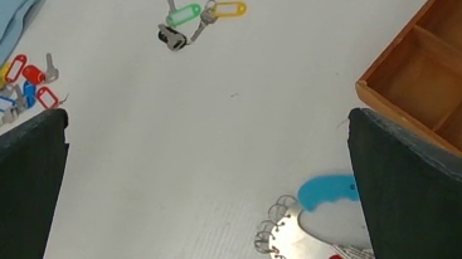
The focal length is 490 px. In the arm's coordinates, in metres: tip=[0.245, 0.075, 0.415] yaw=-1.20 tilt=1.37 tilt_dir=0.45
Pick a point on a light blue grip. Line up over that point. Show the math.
Light blue grip: pixel (324, 189)
Spot straight below the gripper: (357, 248)
Gap right in the picture ~ -0.026 m
Gap up in the picture ~ 0.060 m
Picture right, in the arm's axes = (cos(yaw), sin(yaw)) = (cos(-1.20), sin(-1.20)) = (0.362, -0.932)
Picture up, in the arm's axes = (-sin(yaw), cos(yaw)) = (0.932, 0.362)
Move = gap right * picture right + gap up * picture up = -0.026 * (0.362, -0.932) + 0.060 * (0.932, 0.362) = (0.047, 0.046) m
New position = tip + move = (0.245, 0.075) + (0.047, 0.046) = (0.292, 0.121) m
Distance to move = sqrt(0.047**2 + 0.046**2) = 0.066 m
Already lined up (within 0.02 m)? 0.066 >= 0.02, so no
